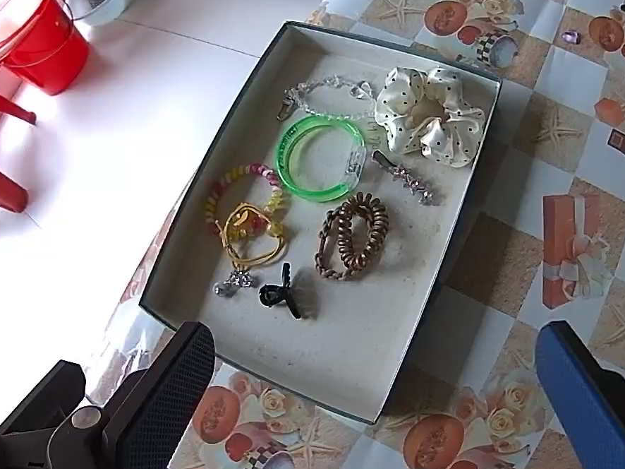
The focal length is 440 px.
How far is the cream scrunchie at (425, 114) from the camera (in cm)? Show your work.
True size ≈ 9.3 cm
Opposite edges: (376, 98), (483, 126)
Size in pixels = √((483 − 376)² + (126 − 98)²) = 111 px
Depth = focal length × true size ÷ size in pixels = 440 × 9.3 ÷ 111 = 36.9 cm
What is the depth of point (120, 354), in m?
0.341
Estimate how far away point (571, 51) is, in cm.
38.9
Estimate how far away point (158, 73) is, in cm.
117.6
